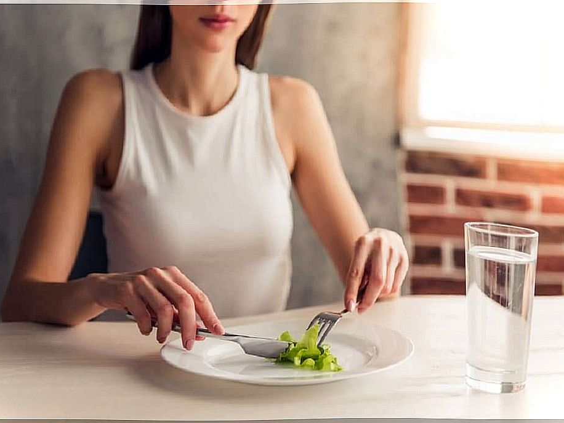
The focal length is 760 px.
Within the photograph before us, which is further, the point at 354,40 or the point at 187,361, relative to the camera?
the point at 354,40

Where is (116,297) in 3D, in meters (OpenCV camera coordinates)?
(-0.13, 0.07, 0.57)

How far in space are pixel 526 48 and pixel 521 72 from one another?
0.04 meters

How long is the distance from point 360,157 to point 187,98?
387 millimetres

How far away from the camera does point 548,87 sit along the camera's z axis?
4.36 ft

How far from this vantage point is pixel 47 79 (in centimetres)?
102

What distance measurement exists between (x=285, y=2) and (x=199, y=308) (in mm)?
663

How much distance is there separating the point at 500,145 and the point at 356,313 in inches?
28.0

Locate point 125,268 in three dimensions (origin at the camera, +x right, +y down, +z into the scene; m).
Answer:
(-0.19, 0.07, 0.94)

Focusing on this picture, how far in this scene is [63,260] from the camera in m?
0.78

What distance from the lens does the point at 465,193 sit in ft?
4.39

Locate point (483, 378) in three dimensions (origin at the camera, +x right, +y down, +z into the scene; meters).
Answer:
(0.13, 0.11, 0.50)

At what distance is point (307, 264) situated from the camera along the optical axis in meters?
1.21

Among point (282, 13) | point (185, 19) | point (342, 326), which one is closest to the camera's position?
point (342, 326)

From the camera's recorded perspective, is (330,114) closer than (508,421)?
No

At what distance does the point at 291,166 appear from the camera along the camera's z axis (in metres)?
0.98

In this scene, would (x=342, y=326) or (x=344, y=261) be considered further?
(x=344, y=261)

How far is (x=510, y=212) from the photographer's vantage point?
1328 mm

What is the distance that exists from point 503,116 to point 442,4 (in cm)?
22

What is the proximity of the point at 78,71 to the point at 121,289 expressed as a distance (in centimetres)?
54

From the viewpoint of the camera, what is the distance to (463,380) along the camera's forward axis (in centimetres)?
51

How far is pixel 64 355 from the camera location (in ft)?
1.85

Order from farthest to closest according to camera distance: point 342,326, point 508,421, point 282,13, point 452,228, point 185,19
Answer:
point 452,228 > point 282,13 > point 185,19 > point 342,326 > point 508,421
